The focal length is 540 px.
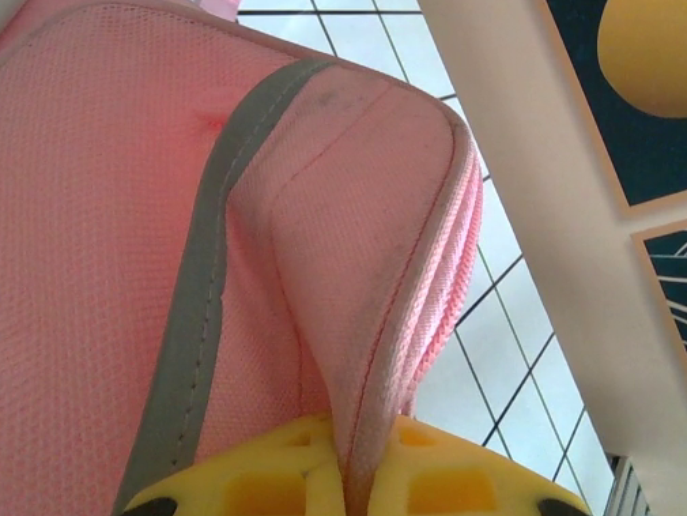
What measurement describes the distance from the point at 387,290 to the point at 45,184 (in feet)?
0.314

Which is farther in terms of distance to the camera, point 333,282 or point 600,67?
point 600,67

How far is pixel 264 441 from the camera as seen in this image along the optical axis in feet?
0.261

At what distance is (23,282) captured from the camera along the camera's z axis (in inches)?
4.75

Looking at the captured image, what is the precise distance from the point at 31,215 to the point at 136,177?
2.6cm

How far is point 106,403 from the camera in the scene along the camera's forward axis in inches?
4.49

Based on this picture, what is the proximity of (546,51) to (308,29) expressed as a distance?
0.312 meters

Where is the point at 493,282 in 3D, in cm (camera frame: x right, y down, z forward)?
(15.6, 2.5, 56.5)

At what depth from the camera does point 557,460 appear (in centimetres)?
57.2

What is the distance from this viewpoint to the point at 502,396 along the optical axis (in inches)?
20.64

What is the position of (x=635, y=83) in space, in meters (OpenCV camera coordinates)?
(0.313, -0.186, 0.570)

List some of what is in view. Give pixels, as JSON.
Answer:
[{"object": "grey strip", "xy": [199, 311]}]

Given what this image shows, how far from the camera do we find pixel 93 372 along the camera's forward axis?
0.116 m

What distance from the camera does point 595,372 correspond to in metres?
0.697

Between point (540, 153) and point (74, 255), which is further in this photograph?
point (540, 153)

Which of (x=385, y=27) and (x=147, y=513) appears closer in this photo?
(x=147, y=513)

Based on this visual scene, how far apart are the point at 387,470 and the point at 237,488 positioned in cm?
2.0

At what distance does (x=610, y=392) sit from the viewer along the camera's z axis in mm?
696
